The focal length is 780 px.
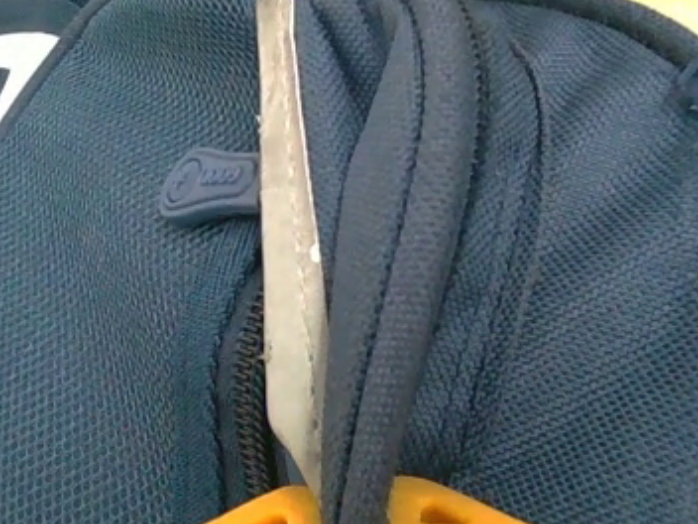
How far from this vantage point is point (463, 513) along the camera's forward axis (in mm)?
80

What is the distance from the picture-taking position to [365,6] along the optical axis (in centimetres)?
10.7

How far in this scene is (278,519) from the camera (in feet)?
0.27

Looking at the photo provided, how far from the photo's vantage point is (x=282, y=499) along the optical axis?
0.09m

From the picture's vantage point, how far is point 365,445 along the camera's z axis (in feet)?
0.25

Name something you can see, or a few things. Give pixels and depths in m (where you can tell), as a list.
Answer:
- bag (401, 203): 0.083 m
- silvery-white trim strip (282, 243)

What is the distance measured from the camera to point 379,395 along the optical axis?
76 mm

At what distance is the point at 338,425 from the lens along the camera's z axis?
77mm
